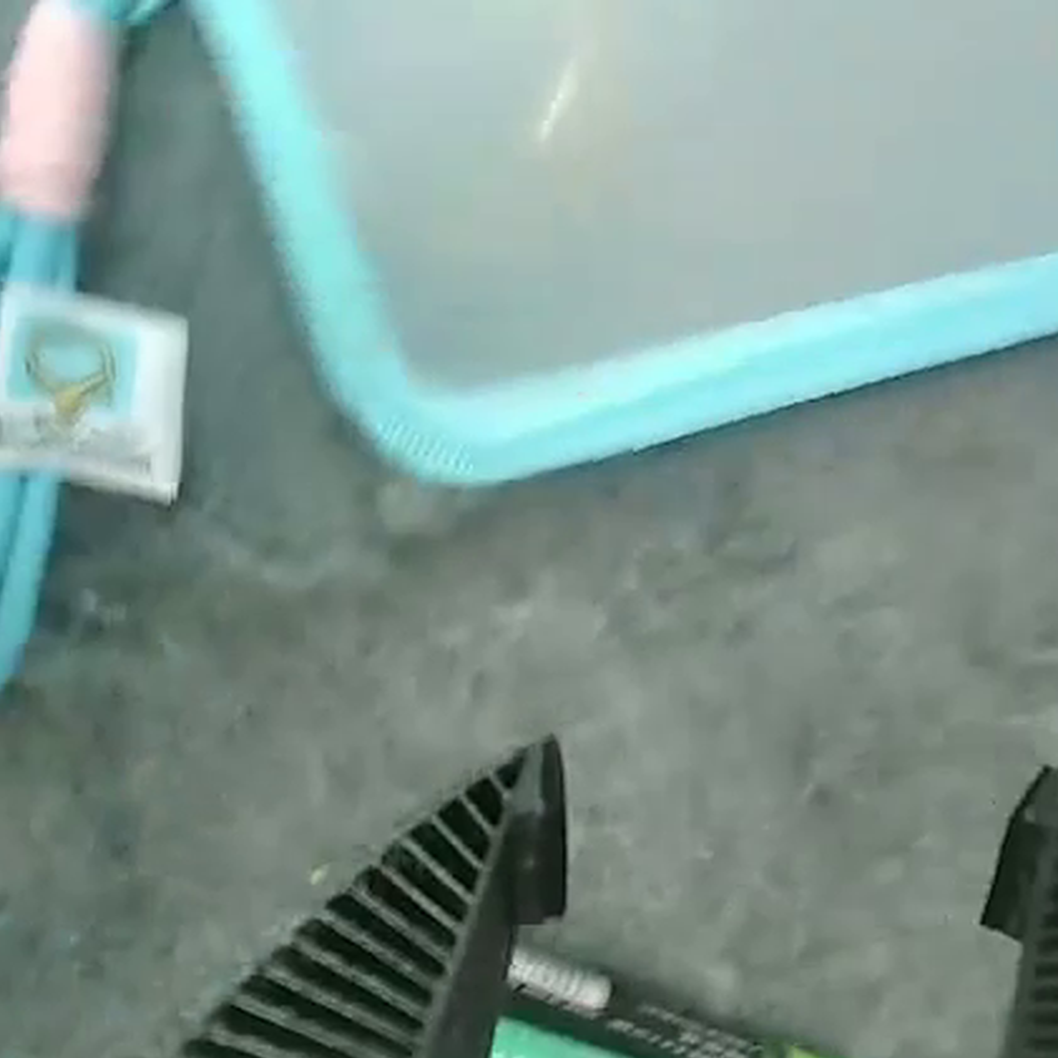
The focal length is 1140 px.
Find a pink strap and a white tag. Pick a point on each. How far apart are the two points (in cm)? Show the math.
Pink strap: at (43, 164), depth: about 19.1 cm
White tag: at (89, 375), depth: about 19.9 cm
Offset in the image plane: about 3.4 cm
Depth offset = 19.9 - 19.1 = 0.8 cm
Straight-line distance = sqrt(offset in the image plane^2 + depth offset^2) = sqrt(3.4^2 + 0.8^2) = 3.5 cm
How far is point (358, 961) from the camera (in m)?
0.098
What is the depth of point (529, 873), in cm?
11.9
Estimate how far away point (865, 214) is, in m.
0.221
